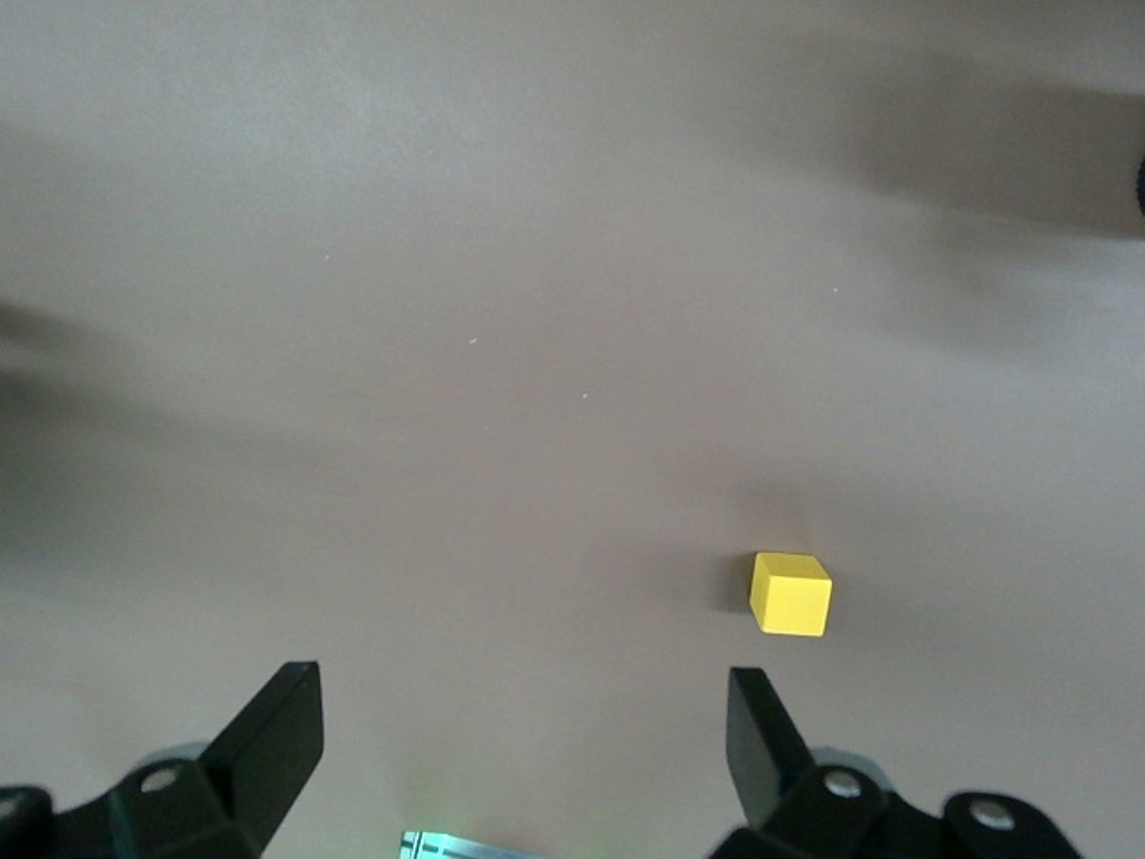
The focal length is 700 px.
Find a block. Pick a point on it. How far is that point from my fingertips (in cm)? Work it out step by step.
Where the fingertips would meet: pixel (531, 684), depth ≈ 16.4 cm
Block: pixel (789, 593), depth ≈ 54.7 cm
Forward = object depth − fingertip depth = 54.7 − 16.4 = 38.3 cm
Right of the fingertips ≈ 17.9 cm
Down from the fingertips ≈ 6.8 cm
Total distance = √(forward² + right² + down²) = √(38.3² + 17.9² + 6.8²) = 42.8 cm
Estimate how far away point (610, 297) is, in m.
0.55
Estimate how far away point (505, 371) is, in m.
0.56
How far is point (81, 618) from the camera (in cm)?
63.0
